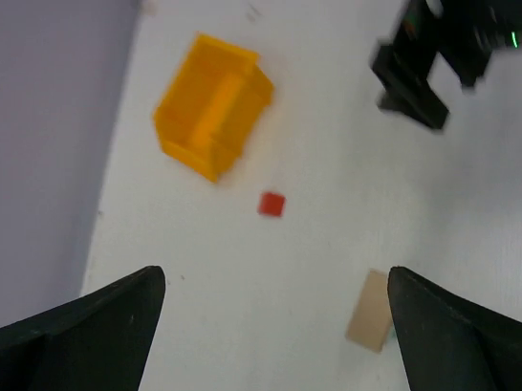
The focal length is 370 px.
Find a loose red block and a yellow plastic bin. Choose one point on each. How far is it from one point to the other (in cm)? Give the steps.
Loose red block: pixel (271, 204), depth ≈ 52.5 cm
Yellow plastic bin: pixel (212, 105), depth ≈ 60.2 cm
Gap in the image plane ≈ 19.4 cm
Depth gap = 60.2 − 52.5 = 7.7 cm
Total distance = √(gap in the image plane² + depth gap²) = √(19.4² + 7.7²) = 20.9 cm
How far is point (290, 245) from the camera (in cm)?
51.0
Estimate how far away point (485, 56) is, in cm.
28.5
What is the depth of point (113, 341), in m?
0.109
